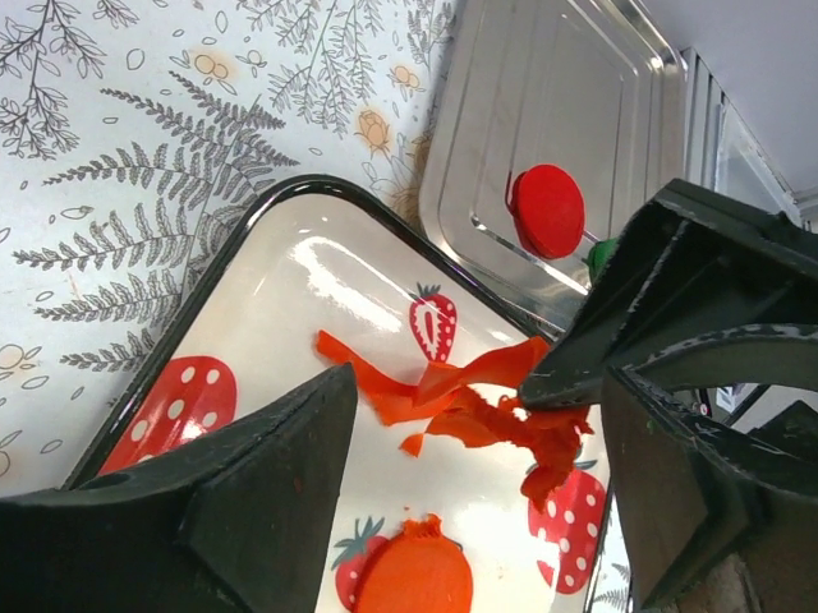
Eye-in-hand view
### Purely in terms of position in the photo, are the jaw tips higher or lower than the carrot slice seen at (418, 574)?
The jaw tips are higher in the photo.

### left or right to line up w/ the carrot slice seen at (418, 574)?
Left, I think.

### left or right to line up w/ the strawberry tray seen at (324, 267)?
Left, I think.

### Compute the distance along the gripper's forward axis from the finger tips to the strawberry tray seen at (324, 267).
Roughly 9.6 centimetres.

